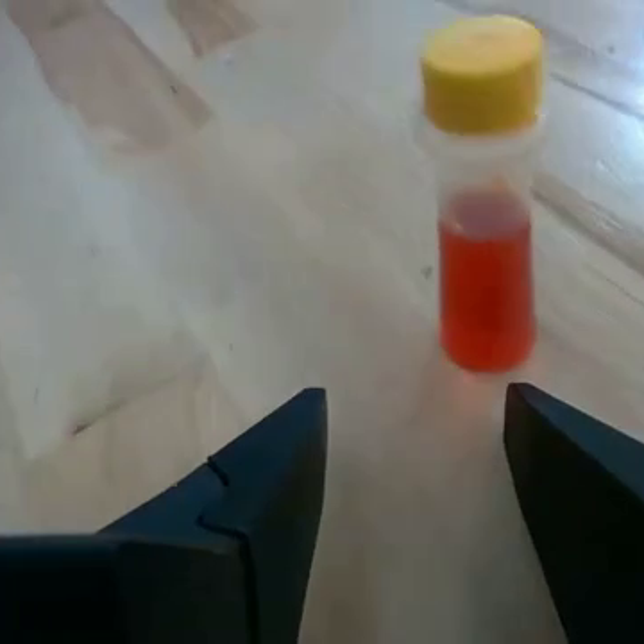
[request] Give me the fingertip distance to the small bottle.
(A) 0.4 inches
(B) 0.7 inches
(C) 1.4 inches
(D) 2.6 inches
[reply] D
